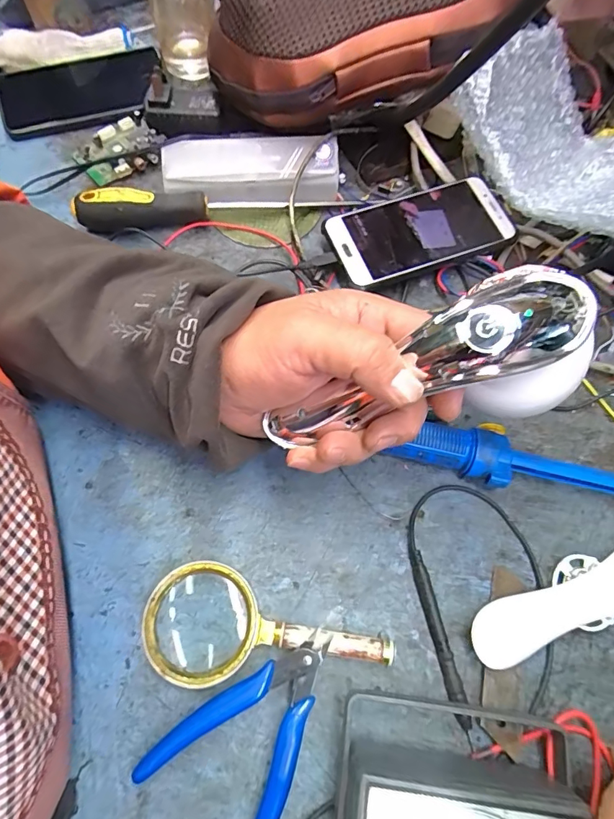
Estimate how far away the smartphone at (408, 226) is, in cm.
39.0
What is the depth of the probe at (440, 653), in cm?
28.0
